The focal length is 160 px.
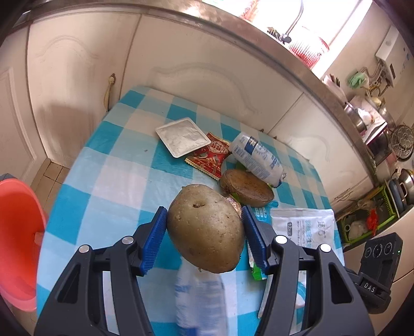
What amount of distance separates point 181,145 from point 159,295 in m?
0.183

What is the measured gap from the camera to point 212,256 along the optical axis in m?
0.085

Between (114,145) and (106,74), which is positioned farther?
(106,74)

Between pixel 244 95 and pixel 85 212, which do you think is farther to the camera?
pixel 244 95

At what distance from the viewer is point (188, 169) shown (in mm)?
214

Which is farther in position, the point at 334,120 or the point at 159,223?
the point at 334,120

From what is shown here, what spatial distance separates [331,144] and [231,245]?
0.564 m

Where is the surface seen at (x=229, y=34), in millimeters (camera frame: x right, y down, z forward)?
(46, -254, 218)

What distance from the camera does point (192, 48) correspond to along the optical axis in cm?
24.8

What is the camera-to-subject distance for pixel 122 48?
0.749 feet

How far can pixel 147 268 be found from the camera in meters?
0.062

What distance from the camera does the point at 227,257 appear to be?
3.37 inches

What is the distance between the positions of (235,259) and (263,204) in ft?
0.446

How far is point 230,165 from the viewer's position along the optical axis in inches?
10.22

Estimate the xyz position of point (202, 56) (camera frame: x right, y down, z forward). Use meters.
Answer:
(-0.004, -0.226, 0.262)

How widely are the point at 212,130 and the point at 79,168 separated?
236 mm

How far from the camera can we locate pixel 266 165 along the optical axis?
0.690 ft
